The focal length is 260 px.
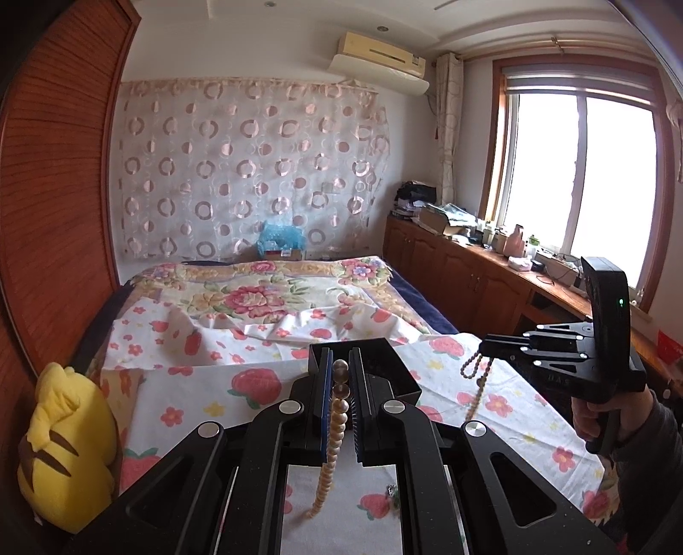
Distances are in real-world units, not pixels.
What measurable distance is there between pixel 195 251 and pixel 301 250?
0.890 metres

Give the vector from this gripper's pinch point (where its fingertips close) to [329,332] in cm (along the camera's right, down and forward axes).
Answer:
(-4.2, 12.4, 85.2)

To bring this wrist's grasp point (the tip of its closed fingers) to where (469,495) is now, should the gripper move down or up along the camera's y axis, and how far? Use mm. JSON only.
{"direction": "down", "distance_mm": 18}

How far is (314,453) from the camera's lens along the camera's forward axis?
0.065 m

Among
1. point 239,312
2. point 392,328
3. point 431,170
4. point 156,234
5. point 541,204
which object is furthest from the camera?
point 431,170

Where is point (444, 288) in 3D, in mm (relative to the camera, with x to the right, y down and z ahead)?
(744, -15, 1800)

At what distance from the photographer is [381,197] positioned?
2.281 meters

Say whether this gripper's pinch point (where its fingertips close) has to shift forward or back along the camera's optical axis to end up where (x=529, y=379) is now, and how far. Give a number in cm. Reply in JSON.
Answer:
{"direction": "forward", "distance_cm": 3.6}

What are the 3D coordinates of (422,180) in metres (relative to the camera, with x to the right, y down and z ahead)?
(0.795, -1.073, 2.329)

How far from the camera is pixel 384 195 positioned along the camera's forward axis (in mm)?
2289

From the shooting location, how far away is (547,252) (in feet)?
4.543

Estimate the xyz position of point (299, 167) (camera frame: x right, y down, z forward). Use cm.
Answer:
(-33.1, -99.1, 193.3)

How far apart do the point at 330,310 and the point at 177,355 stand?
0.653m

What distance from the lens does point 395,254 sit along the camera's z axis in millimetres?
2349

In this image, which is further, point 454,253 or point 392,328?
point 454,253

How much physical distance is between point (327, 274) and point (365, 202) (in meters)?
1.056

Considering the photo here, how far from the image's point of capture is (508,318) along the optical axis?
51.22 inches

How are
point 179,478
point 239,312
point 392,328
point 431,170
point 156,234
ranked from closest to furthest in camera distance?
point 179,478
point 392,328
point 239,312
point 156,234
point 431,170

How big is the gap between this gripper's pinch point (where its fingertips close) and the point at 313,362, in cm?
25.1

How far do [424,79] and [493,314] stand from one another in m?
2.161

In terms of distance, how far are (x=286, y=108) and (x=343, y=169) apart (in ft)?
2.330

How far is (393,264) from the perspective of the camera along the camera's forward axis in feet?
7.825

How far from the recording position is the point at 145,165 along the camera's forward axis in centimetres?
142.2

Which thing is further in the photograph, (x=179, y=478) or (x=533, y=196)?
(x=533, y=196)

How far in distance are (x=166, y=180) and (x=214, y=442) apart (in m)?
2.168

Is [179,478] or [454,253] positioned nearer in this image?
[179,478]

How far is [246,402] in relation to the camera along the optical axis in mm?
336
